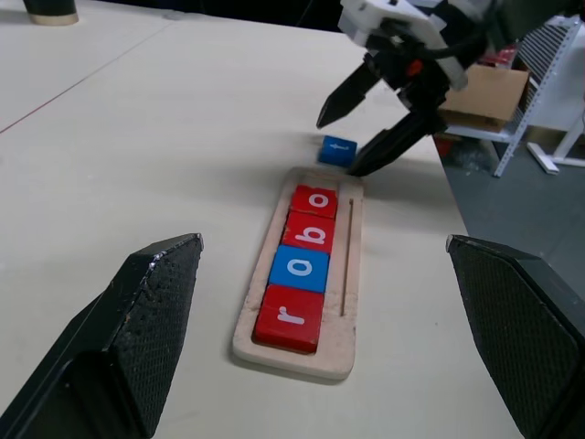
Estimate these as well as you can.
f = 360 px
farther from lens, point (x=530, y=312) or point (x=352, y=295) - point (x=352, y=295)
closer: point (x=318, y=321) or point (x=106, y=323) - point (x=106, y=323)
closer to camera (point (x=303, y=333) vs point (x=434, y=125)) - point (x=303, y=333)
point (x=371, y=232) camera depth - 26 centimeters
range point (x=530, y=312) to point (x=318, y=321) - 13 centimeters
